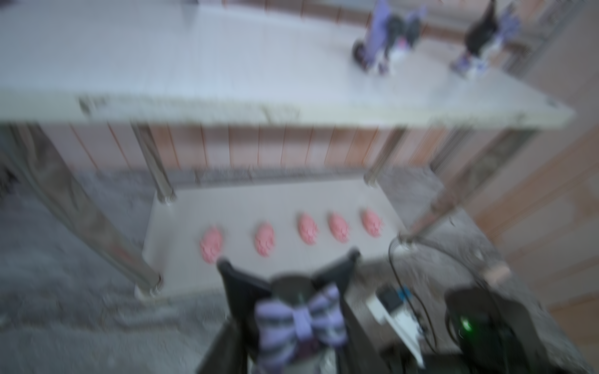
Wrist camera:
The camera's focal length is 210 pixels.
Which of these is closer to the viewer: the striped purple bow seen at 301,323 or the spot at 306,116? striped purple bow seen at 301,323
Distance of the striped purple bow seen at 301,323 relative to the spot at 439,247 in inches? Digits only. 22
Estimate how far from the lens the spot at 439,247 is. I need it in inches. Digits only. 20
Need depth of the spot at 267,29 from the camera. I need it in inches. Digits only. 8
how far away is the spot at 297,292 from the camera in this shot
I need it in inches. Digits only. 3
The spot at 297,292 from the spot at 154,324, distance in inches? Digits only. 15
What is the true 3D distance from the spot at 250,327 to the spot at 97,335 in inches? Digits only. 16
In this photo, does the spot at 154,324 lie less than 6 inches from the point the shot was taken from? No.
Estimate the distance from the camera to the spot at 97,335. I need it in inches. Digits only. 12
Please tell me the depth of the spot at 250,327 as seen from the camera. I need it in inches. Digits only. 3
